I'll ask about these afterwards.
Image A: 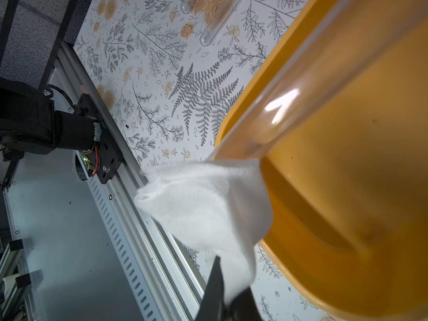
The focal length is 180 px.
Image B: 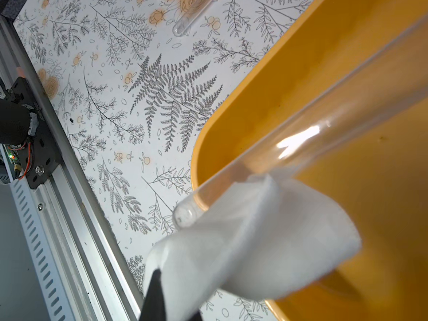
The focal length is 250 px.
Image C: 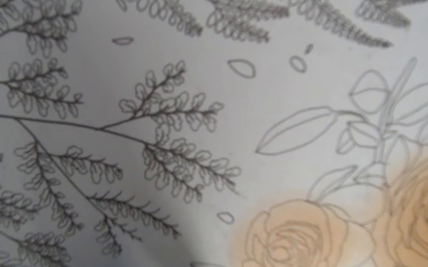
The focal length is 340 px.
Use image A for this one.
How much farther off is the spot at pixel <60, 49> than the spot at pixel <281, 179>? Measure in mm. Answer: 329 millimeters
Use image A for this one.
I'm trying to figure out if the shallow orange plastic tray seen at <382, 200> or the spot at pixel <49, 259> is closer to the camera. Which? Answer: the shallow orange plastic tray seen at <382, 200>
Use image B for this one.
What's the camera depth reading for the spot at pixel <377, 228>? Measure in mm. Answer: 202 millimeters
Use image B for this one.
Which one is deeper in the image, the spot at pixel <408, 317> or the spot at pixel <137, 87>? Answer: the spot at pixel <137, 87>
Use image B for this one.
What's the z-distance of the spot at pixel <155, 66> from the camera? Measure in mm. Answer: 285 millimeters
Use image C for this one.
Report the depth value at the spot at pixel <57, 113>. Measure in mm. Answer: 78 millimeters
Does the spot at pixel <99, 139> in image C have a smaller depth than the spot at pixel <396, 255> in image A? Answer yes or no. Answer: yes
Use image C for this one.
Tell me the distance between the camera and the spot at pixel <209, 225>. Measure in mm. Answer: 95 millimeters
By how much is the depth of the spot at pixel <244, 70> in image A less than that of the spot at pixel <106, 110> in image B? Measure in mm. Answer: 85 millimeters
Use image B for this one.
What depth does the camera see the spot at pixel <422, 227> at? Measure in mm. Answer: 196 millimeters
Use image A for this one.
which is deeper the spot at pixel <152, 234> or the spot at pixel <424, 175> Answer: the spot at pixel <152, 234>
